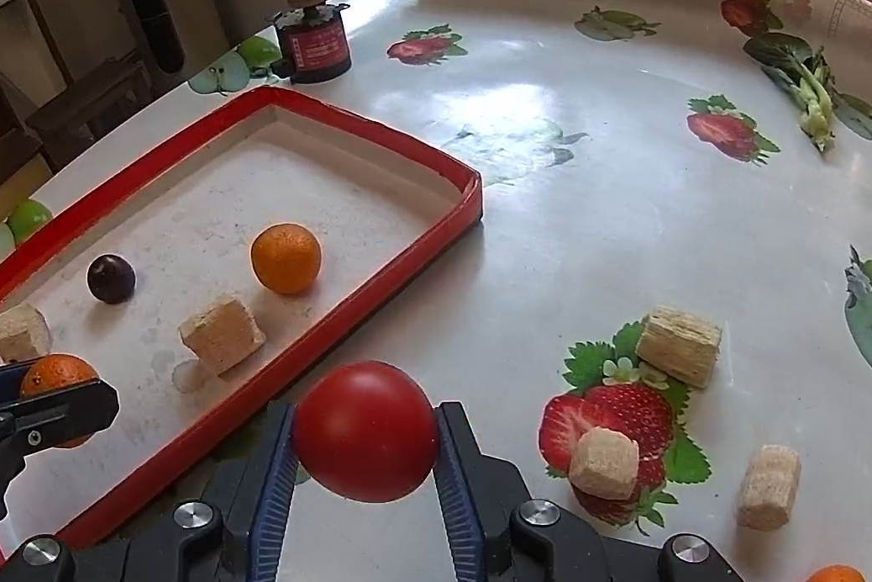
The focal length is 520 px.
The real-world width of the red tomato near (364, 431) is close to 3 cm.
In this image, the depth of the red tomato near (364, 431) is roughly 10 cm.
